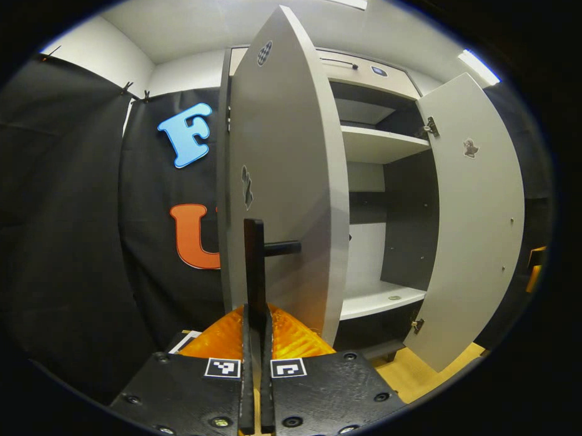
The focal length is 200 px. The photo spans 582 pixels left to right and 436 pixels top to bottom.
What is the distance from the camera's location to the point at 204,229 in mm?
708

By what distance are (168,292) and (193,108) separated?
920 millimetres

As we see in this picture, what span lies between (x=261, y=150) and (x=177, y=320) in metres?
0.894

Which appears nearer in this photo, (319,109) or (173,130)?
(319,109)

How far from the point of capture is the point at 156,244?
2.144 feet

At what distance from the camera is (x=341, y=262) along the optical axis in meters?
0.118

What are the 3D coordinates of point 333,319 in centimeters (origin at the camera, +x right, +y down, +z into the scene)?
(3.2, 7.8, 11.9)

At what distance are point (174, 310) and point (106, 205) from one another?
58.3cm

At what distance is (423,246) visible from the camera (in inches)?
16.94

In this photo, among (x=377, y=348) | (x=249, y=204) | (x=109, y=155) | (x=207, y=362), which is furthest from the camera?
(x=109, y=155)

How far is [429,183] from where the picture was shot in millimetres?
402

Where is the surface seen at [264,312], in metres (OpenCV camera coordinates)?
(-0.016, 0.073, 0.121)

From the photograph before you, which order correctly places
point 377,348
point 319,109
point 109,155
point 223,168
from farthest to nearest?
point 109,155 → point 377,348 → point 223,168 → point 319,109

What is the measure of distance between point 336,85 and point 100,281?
40.58 inches

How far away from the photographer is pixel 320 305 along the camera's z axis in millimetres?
123

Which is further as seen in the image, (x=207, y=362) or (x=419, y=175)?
(x=419, y=175)

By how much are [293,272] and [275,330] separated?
2.30 inches

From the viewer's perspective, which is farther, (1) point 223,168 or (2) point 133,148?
(2) point 133,148

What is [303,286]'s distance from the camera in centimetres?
14.0

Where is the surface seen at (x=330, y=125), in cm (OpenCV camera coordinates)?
(2.7, -6.7, 11.4)

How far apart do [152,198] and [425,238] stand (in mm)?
931

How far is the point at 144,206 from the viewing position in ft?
2.095

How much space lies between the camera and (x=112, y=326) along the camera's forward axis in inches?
17.43
